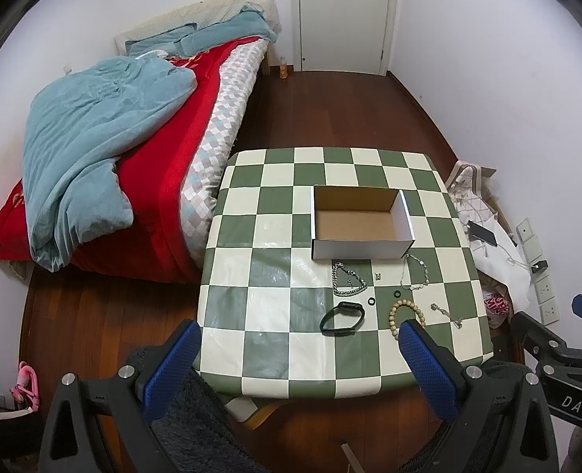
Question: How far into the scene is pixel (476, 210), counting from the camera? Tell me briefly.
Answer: Along the camera's viewing axis, pixel (476, 210) is 803 millimetres out.

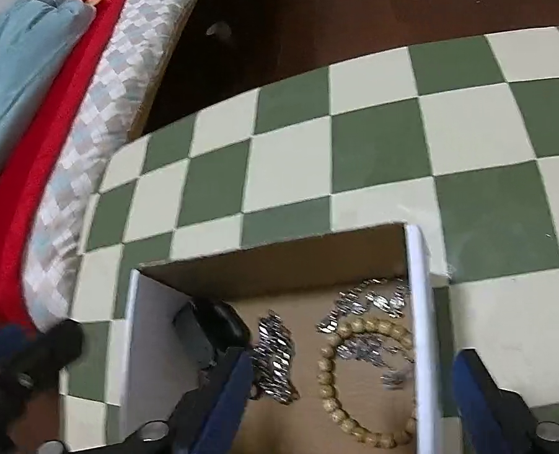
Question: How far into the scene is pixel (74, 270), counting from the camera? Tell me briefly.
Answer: Along the camera's viewing axis, pixel (74, 270) is 411 millimetres out.

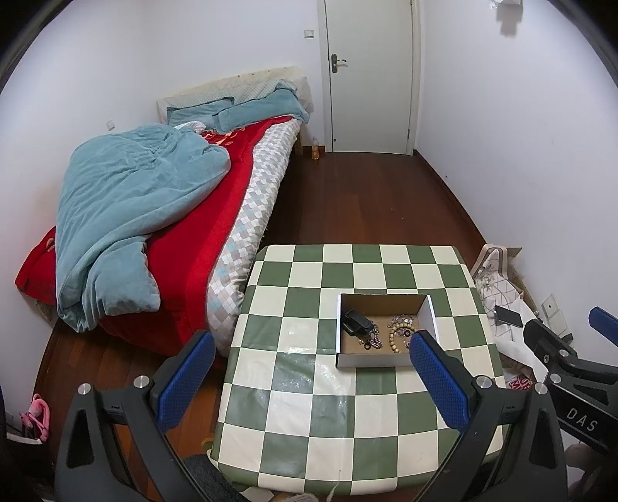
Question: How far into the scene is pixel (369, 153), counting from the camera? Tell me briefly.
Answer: Along the camera's viewing axis, pixel (369, 153) is 2248 millimetres out.

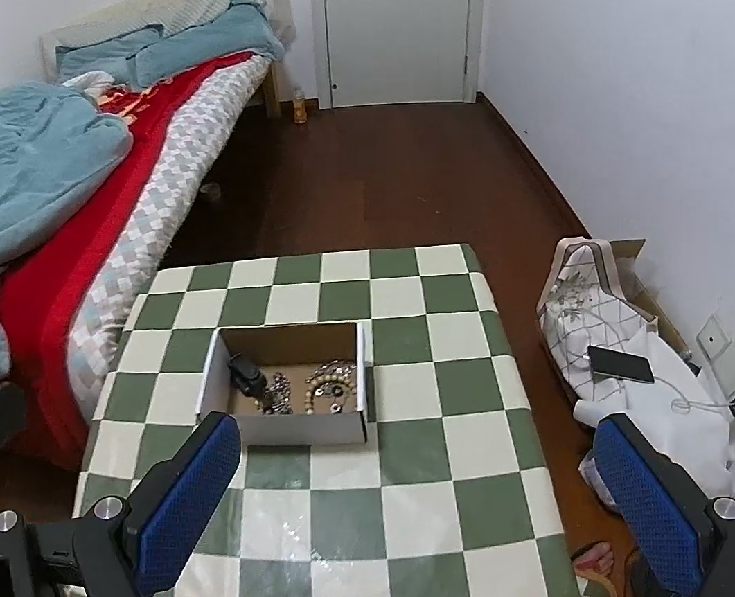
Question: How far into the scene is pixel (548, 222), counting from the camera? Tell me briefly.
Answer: Along the camera's viewing axis, pixel (548, 222) is 1485 millimetres out.

